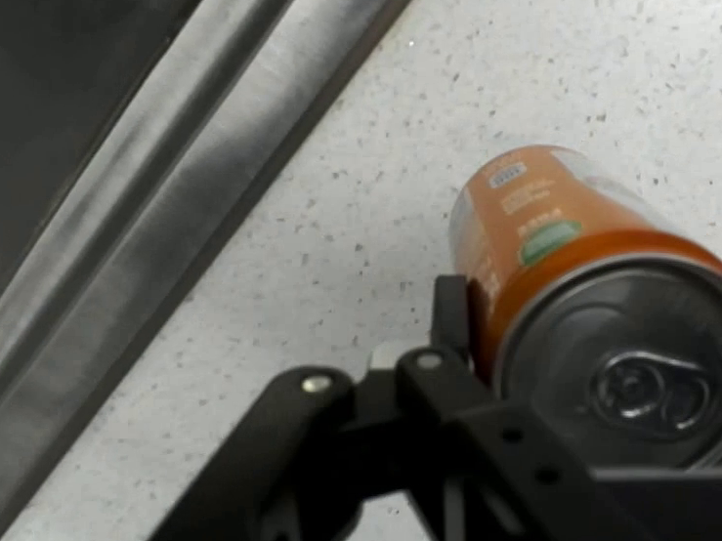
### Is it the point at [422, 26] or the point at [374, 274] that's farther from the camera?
The point at [374, 274].

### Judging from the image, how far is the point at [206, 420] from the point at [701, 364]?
8.6 inches.

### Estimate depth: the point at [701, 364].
5.2 inches.

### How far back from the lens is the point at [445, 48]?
9.6 inches.

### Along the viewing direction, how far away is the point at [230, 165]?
9.7 inches.

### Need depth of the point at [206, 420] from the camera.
12.0 inches.

